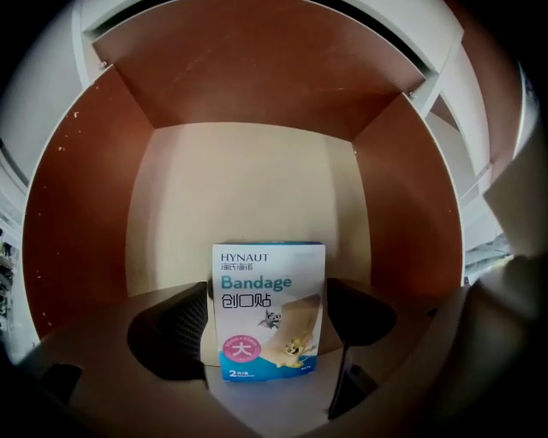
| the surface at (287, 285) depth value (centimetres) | 9.4 |
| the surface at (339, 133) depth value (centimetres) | 13.9 |
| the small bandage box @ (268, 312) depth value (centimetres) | 8.9 |
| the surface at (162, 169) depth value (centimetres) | 10.6 |
